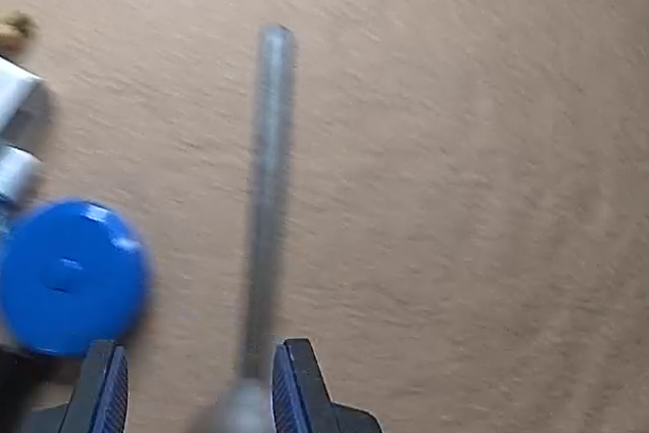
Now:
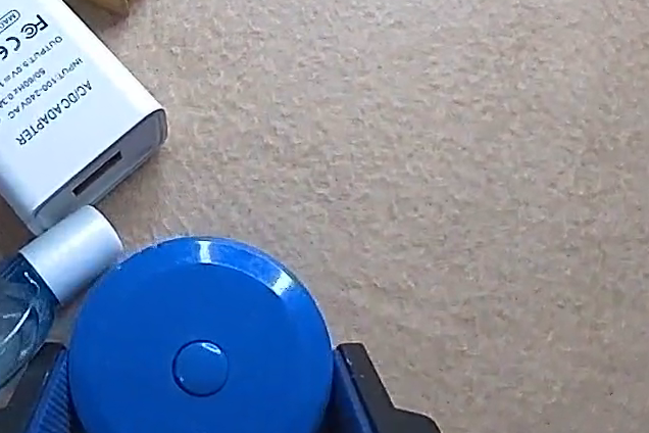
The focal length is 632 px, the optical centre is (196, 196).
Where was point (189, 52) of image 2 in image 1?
[62, 54]
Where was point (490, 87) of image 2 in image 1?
[252, 10]
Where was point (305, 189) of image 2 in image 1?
[139, 105]
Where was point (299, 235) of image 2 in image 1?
[140, 131]
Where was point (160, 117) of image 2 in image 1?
[47, 90]
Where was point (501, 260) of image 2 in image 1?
[276, 107]
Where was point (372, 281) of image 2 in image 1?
[188, 143]
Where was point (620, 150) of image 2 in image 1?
[365, 14]
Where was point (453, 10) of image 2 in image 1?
out of view
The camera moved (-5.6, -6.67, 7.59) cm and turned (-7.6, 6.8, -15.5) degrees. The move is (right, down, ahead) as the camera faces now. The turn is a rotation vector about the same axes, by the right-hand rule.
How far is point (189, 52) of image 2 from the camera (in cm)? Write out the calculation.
In image 1: (62, 54)
Lens distortion: small
With the camera's turn undone = (62, 54) rotated by (7.6, -6.8, 15.5) degrees = (33, -86)
Parallax in x = 33 - 189 = -156 px
Pixels from centre = 33 - 196 = -163 px
Depth = (focal length × move right - pixels from centre × move ahead) / parallax = (632 × (-5.6) - (-163) × 7.59) / (-156) = (-3539.2 - (-1237.17)) / (-156) = -2302.03 / (-156) = 14.8 cm
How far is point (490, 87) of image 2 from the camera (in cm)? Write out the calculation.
In image 1: (252, 10)
Lens distortion: too large to triangulate
Estimated depth ≈ 14.2 cm
